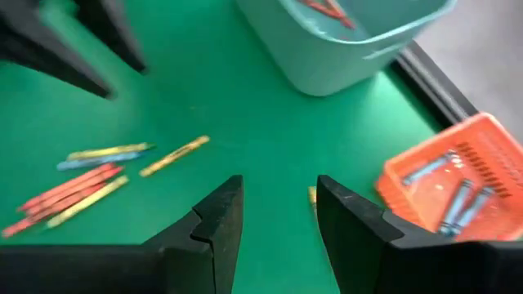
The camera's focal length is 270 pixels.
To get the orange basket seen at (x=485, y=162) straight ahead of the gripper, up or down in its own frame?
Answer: Down
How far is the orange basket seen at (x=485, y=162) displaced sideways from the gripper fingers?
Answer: 25.6 centimeters to the right
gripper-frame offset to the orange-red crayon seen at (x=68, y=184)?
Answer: 21.2 centimeters to the left, then 8.1 centimeters down, then 14.8 centimeters forward
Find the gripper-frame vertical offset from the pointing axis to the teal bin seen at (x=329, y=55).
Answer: 4.6 centimeters up
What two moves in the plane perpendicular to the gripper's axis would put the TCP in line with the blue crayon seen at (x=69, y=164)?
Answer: 21.8 centimeters to the left, then 6.6 centimeters down
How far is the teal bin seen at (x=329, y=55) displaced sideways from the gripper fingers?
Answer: 5.7 centimeters to the right
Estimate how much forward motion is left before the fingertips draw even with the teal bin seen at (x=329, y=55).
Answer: About 17.6 centimeters
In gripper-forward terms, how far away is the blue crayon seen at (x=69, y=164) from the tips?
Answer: About 16.6 centimeters
